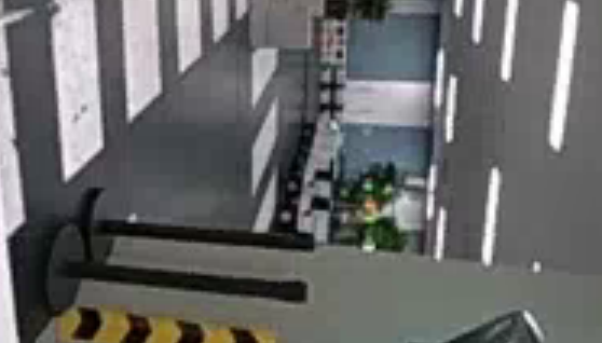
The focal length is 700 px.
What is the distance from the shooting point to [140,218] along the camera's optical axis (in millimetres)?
3501

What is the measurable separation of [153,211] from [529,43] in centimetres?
513.1

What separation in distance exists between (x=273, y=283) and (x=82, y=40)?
113.5 centimetres

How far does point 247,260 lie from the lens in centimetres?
316.9

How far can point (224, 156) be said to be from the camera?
5.659 m

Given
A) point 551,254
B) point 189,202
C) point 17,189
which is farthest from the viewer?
point 551,254

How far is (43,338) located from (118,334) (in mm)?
264

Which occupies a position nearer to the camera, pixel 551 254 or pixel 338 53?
pixel 551 254

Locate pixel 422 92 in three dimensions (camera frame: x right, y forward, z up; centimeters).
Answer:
(230.5, 1461.3, 160.4)

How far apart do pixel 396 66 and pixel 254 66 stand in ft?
26.625

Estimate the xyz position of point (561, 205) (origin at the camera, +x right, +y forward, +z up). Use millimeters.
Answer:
(2057, 6328, -252)

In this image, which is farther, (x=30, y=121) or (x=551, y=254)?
(x=551, y=254)

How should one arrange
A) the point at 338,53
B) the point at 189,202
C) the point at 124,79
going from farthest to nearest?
the point at 338,53 > the point at 189,202 > the point at 124,79

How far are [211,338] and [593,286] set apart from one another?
4.897 ft

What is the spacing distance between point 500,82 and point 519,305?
641.2 cm

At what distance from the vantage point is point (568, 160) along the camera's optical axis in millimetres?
6170

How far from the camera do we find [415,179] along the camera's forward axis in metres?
14.585

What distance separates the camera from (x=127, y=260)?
10.232 ft

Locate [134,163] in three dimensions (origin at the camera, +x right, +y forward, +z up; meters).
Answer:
(-0.802, 3.313, 0.035)

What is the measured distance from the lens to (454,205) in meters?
11.529

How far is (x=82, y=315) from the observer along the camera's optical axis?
2.544 m

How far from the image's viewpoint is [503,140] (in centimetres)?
861.3
